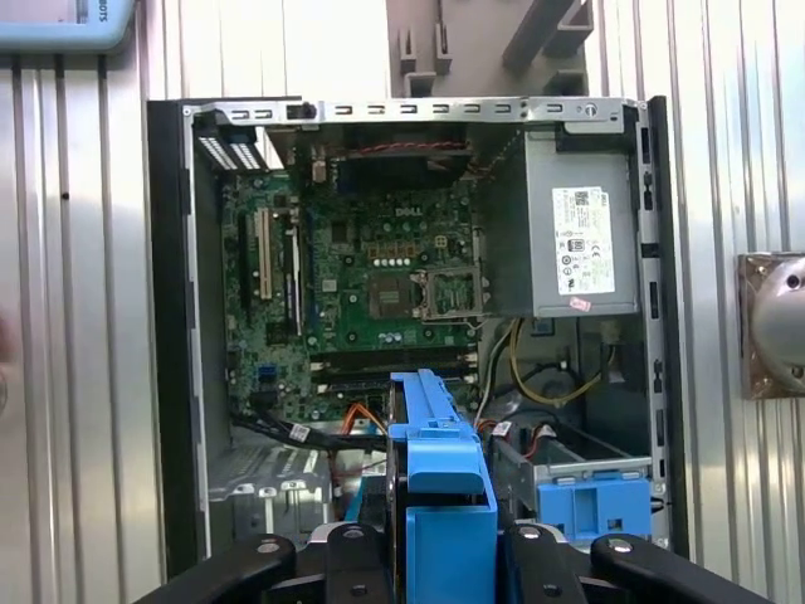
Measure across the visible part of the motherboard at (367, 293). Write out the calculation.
Real size ≈ 24.6 cm
Opposite edges: (226, 299), (482, 289)
Size in the image = √((482 - 226)² + (299 - 289)²) = 256 px
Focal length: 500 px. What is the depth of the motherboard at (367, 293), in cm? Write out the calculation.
Distance from the camera = focal length × real size / size in the image = 500 × 24.6 / 256 = 48.0 cm
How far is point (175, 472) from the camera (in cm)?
32.1
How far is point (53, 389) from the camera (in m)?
0.480
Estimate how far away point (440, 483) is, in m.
0.120
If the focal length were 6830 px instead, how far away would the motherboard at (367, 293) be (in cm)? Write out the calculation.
Distance from the camera = focal length × real size / size in the image = 6830 × 24.6 / 256 = 656.3 cm
